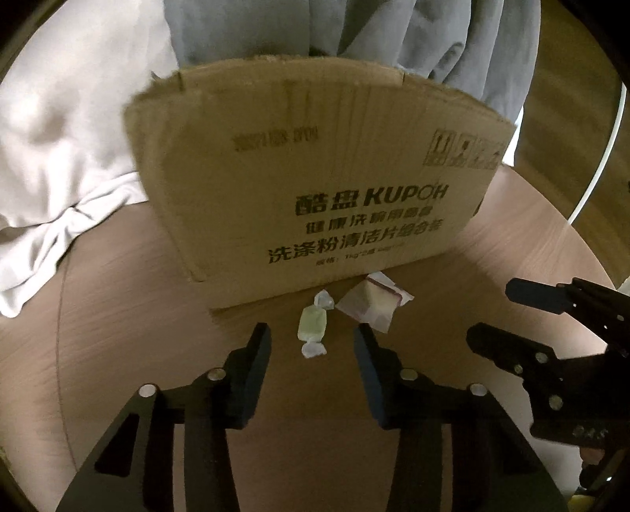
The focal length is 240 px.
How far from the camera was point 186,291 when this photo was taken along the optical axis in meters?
0.183

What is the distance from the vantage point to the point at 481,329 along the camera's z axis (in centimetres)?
10.0

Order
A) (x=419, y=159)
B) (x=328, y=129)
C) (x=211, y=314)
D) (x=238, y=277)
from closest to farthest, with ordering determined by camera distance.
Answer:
(x=328, y=129) → (x=419, y=159) → (x=238, y=277) → (x=211, y=314)

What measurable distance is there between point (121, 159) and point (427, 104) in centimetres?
32.8

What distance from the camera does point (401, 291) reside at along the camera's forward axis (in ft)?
0.640

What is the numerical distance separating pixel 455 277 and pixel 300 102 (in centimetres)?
21.4

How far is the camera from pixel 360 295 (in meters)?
0.183

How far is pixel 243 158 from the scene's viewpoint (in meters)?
0.085

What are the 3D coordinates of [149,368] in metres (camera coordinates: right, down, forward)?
(-0.121, 0.076, 0.139)

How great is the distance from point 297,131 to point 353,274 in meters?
0.126

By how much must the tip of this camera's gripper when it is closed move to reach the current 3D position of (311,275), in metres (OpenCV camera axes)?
(0.000, -0.029, 0.037)

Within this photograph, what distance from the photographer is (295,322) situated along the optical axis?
0.175m

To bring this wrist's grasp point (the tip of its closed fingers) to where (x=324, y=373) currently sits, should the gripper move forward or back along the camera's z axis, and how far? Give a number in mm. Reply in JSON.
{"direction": "forward", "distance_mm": 22}

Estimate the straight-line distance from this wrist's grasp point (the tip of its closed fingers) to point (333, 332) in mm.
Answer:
46

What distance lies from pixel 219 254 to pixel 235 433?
0.372 feet

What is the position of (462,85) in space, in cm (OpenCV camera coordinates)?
(28.0, -33.8, 28.5)

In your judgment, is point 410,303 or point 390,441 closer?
point 390,441

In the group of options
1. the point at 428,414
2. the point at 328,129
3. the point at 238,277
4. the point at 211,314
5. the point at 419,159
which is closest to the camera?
the point at 428,414

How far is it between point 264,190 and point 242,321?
107 mm

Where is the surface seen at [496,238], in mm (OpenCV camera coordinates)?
(255, -40, 260)

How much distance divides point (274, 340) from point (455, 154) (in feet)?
0.563

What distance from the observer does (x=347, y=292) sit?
0.611ft

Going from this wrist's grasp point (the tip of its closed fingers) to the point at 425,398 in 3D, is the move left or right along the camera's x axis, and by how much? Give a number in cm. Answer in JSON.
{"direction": "right", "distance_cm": 4.0}

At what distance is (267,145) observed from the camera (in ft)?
0.275

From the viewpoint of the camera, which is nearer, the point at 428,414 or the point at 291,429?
the point at 428,414

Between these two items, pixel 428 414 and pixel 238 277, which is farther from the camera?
pixel 238 277

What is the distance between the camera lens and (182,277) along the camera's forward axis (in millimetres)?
191
